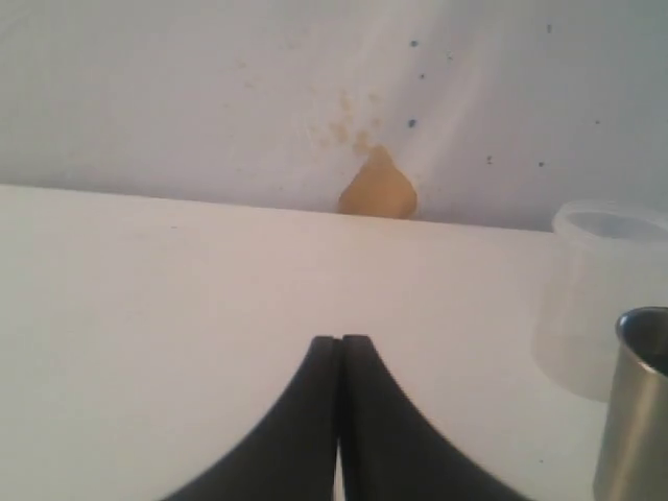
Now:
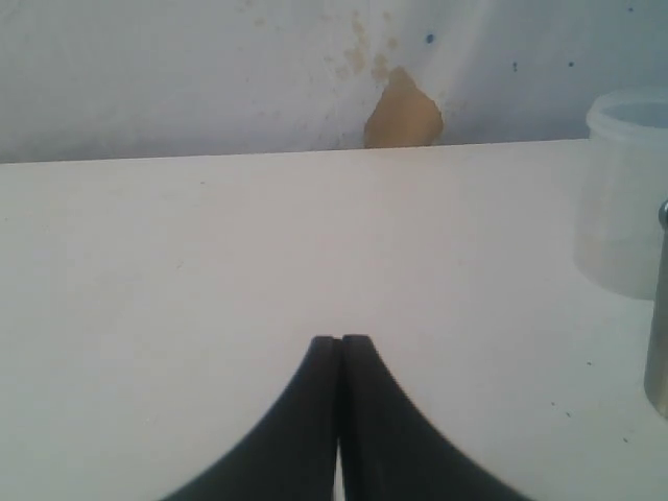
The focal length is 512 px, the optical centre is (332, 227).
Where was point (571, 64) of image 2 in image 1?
[540, 164]
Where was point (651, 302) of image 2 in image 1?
[604, 404]
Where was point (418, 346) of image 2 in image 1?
hidden
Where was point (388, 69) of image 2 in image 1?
[369, 146]
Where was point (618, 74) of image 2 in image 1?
[582, 180]
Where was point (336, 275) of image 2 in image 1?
[296, 344]
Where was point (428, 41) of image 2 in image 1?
[410, 125]
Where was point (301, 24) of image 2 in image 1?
[291, 93]
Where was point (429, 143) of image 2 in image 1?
[401, 220]
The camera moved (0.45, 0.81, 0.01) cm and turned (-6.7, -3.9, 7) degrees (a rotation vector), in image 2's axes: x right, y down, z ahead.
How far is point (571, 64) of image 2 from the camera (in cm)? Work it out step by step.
In image 1: (540, 164)
Lens distortion: small
With the camera's turn undone = (540, 164) rotated by (6.7, 3.9, -7) degrees = (574, 70)
Disparity in y = 70 − 64 = 6 px, too small to triangulate
Depth ≈ 65.8 cm
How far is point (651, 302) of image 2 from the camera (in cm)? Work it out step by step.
In image 1: (604, 404)
Lens distortion: small
With the camera's turn undone = (604, 404) rotated by (6.7, 3.9, -7) degrees = (658, 309)
Disparity in x = 658 − 651 = 7 px, too small to triangulate
Depth ≈ 39.4 cm
